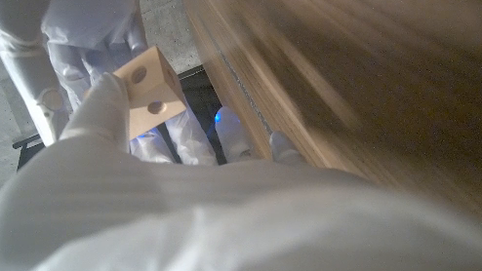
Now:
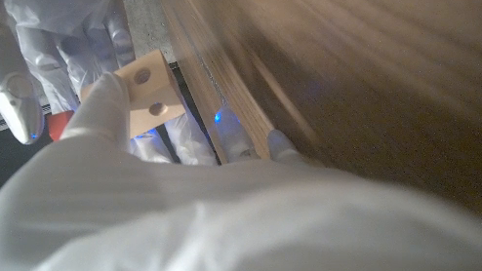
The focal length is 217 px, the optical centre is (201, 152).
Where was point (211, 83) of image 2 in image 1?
[237, 83]
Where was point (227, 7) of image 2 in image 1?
[251, 11]
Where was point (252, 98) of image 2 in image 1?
[278, 97]
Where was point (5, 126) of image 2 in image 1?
hidden
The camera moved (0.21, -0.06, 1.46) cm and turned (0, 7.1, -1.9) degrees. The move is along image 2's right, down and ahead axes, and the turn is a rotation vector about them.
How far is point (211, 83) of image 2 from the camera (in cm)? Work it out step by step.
Match in image 1: (237, 83)
Lens distortion: small, but non-square pixels can throw off triangulation
Depth ≈ 38.8 cm
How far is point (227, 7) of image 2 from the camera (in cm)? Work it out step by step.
Match in image 1: (251, 11)
Lens distortion: small, but non-square pixels can throw off triangulation
Depth ≈ 21.4 cm
